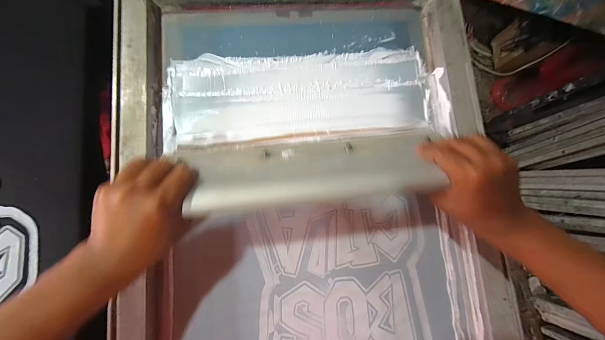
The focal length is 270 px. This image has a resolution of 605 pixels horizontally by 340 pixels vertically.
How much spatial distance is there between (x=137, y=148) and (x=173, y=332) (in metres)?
0.227

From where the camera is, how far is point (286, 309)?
33.7 centimetres

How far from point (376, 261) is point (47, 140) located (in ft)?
2.708

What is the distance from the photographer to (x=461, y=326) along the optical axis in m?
0.346

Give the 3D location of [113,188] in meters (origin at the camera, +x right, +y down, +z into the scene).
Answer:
(-0.163, 0.016, 0.232)

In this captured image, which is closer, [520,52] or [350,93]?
[350,93]

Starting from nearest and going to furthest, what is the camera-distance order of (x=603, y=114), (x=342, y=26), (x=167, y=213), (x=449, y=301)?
(x=167, y=213) → (x=449, y=301) → (x=342, y=26) → (x=603, y=114)

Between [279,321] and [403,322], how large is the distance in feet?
0.518

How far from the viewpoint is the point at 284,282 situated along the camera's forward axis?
0.342 metres

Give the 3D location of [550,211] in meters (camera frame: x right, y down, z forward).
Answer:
(0.982, 0.164, 1.069)

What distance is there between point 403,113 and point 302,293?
0.923ft

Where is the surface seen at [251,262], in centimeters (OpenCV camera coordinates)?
(-6.5, 11.8, 34.3)

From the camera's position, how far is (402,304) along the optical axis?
13.70 inches

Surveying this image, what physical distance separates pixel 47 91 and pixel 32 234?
50.3 centimetres

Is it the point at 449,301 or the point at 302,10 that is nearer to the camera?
the point at 449,301

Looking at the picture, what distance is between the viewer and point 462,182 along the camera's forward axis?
265 millimetres

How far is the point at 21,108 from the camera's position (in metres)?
0.614

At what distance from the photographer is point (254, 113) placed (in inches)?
14.62

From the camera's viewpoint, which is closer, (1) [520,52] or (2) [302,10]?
(2) [302,10]

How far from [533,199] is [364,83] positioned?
1183 millimetres

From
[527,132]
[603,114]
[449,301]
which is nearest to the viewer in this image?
[449,301]

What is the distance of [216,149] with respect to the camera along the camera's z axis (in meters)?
0.331

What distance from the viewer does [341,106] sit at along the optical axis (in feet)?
1.246
